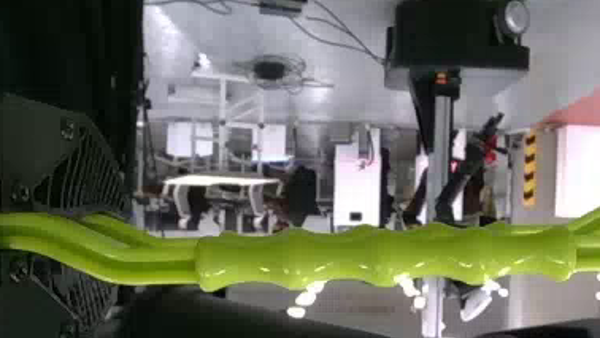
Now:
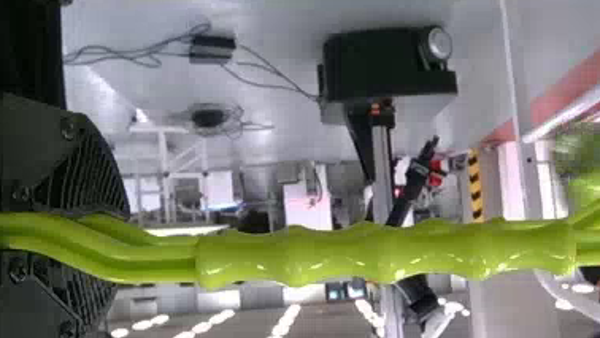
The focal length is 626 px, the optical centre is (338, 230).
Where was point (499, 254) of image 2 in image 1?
moved
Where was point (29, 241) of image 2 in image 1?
on the gripper
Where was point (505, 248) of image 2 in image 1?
moved
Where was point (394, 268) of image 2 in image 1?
moved
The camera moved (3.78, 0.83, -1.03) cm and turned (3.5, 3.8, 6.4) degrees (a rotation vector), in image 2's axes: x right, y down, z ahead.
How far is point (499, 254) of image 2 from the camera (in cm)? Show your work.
Same point in image 1: it moved, so can't triangulate
Estimated depth ≈ 16.4 cm
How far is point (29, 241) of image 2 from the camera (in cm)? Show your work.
Same point in image 1: it moves with the camera, so can't triangulate
Estimated depth ≈ 15.2 cm
